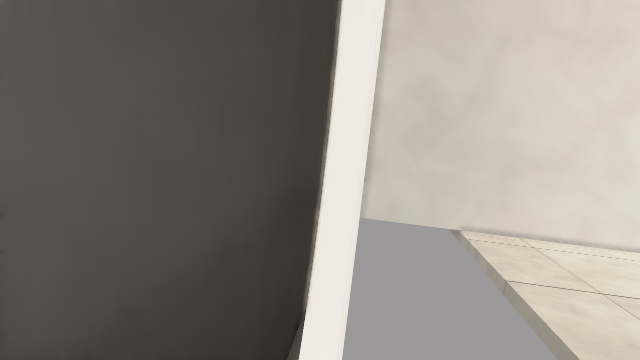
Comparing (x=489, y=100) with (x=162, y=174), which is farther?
(x=489, y=100)

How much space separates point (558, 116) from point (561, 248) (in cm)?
62.8

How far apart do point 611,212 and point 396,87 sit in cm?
120.3

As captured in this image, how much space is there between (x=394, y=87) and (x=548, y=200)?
0.936 m

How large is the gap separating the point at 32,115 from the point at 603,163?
2.493 meters

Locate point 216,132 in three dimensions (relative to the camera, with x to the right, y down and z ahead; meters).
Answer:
(-0.069, -0.032, 0.302)

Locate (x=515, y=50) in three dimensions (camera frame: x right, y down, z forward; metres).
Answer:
(0.936, -0.620, 2.159)

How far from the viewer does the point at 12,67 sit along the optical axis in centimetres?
12.7

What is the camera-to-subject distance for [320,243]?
23 millimetres

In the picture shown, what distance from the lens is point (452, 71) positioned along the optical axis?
220.0cm

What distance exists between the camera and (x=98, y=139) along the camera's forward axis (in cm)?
17.1

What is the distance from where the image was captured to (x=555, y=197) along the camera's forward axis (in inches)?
86.80

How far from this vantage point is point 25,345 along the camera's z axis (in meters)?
0.146

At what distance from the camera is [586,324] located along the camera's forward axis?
116.7 centimetres

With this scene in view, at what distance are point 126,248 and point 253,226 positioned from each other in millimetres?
240

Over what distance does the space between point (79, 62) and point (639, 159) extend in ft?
8.388

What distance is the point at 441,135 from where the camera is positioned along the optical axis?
2235mm

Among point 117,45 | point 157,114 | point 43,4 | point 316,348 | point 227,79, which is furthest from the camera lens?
point 227,79

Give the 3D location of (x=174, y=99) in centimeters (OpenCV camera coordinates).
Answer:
(-7.5, -4.2, 23.3)

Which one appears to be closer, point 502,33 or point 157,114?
point 157,114

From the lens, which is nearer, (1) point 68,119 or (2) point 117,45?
(1) point 68,119

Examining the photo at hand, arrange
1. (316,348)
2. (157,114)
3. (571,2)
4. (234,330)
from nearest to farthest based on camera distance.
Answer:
(316,348) → (157,114) → (234,330) → (571,2)

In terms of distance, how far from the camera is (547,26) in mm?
2133
